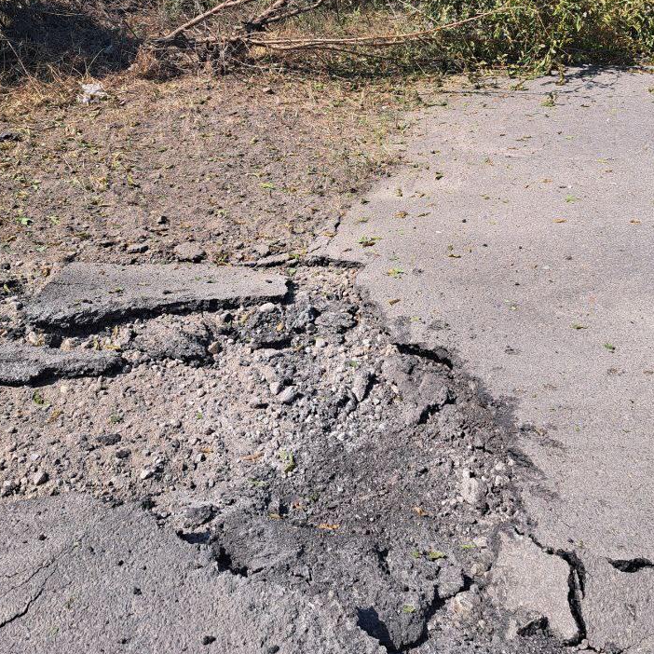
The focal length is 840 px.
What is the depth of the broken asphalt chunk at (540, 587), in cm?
258.6
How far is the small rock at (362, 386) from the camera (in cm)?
355.1
